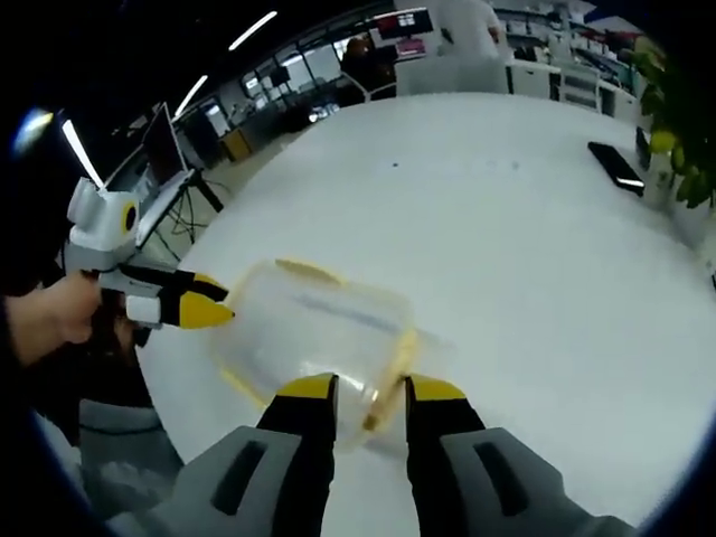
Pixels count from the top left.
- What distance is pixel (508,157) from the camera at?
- About 317 mm.
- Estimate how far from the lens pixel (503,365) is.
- About 160 mm.
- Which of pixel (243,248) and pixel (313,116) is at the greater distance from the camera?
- Pixel (313,116).
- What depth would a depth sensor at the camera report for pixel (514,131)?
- About 368 mm.
